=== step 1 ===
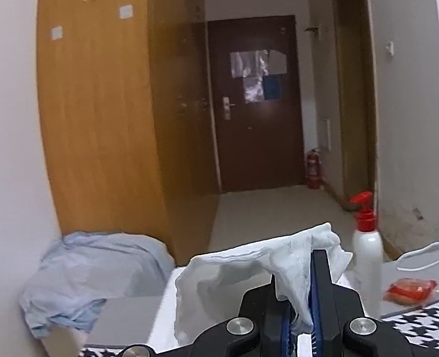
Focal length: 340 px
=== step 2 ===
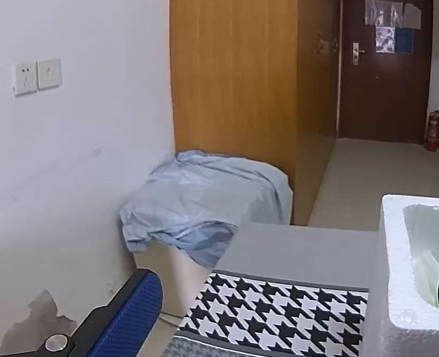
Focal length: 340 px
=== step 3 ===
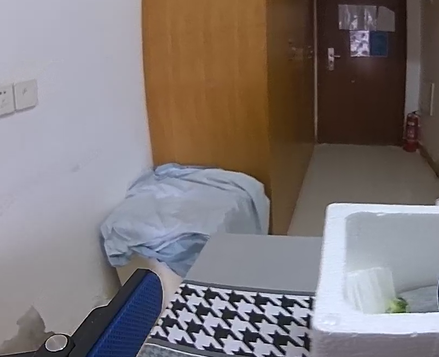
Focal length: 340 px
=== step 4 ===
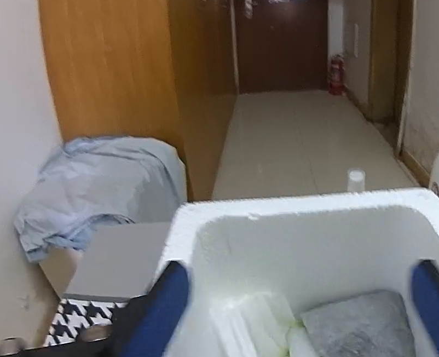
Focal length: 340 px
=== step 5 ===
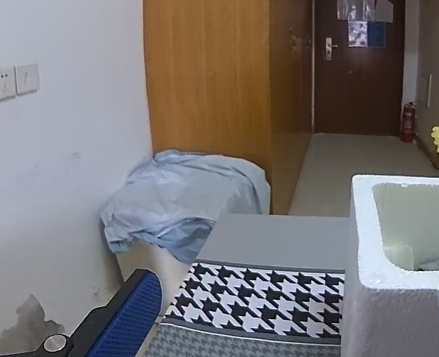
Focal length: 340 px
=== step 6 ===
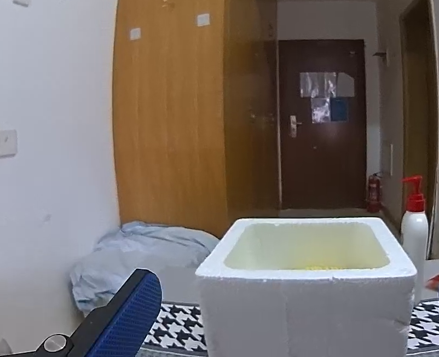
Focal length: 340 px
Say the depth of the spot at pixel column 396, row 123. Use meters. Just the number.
2.9

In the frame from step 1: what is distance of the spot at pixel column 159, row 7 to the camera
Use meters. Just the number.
1.5

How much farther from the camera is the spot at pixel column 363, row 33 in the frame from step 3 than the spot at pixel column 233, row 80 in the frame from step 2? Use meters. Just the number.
1.8

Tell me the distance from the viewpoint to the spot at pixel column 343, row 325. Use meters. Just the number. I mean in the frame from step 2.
0.3

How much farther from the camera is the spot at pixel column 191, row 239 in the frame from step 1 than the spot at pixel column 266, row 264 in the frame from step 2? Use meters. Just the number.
1.5

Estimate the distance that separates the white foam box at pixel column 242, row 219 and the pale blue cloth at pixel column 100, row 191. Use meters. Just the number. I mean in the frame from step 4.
1.0

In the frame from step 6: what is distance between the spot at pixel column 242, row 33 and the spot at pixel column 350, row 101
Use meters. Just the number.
2.3

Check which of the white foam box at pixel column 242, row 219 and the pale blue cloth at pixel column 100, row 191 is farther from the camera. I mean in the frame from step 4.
pale blue cloth

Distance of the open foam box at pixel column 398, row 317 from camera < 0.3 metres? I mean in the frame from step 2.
yep

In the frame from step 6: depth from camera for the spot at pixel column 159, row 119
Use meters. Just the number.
1.6

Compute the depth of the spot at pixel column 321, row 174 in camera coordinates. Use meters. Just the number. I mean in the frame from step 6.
3.8

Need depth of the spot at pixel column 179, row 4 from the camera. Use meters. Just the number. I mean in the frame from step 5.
1.3

